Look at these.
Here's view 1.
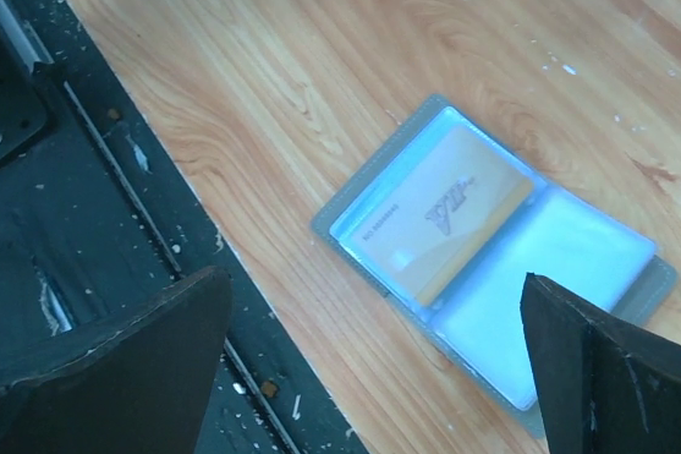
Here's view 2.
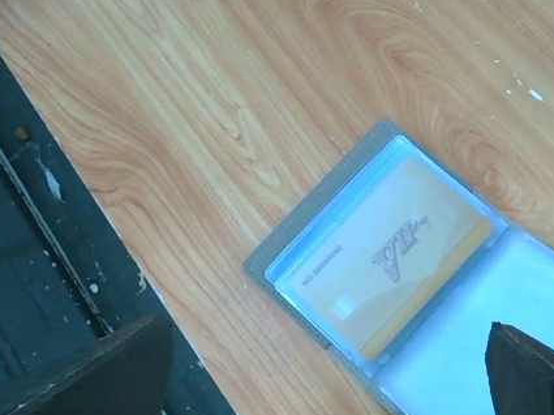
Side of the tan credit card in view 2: right.
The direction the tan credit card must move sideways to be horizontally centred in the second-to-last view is left.
